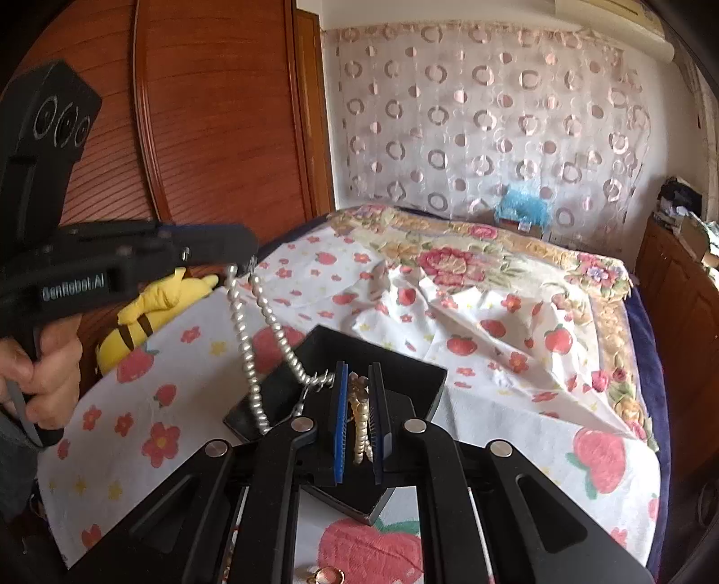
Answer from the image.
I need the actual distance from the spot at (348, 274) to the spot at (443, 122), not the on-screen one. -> It's about 1.38 m.
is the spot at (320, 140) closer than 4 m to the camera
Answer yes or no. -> yes
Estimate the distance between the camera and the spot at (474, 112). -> It's 1.35 m away.
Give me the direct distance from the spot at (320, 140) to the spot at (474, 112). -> It's about 1.17 m.
